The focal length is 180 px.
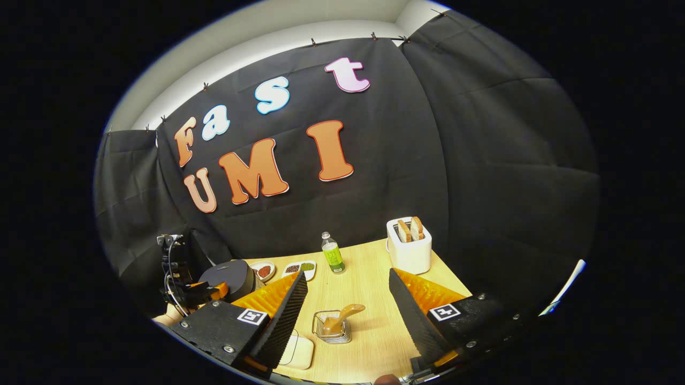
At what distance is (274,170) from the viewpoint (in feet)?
2.594

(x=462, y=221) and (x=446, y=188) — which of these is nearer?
(x=462, y=221)

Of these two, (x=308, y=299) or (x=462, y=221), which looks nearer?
(x=308, y=299)

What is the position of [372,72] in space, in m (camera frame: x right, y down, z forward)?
(0.147, -0.741, 0.659)

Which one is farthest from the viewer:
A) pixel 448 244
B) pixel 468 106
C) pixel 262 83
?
pixel 448 244

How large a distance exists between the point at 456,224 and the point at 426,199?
240 mm

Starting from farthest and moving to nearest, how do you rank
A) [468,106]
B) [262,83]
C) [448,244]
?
[448,244] → [262,83] → [468,106]

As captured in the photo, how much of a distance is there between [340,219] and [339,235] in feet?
0.332

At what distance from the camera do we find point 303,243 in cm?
90.3

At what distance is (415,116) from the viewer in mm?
708

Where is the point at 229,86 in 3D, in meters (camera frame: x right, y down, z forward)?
(-0.696, -0.761, 0.644)

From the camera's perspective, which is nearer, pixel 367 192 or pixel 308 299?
pixel 308 299

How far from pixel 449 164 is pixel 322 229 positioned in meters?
0.765

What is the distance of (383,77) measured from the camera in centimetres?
65.9

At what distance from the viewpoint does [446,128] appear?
2.205ft

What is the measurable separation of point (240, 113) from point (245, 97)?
4.49 inches

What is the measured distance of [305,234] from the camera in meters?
0.889

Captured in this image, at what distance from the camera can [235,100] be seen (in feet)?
2.220

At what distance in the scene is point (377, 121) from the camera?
730 millimetres

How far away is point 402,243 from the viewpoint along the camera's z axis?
46.6cm

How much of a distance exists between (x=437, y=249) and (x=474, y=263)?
0.909ft

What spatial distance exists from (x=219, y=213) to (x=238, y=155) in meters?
0.452

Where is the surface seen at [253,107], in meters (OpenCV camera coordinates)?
(-0.482, -0.539, 0.698)
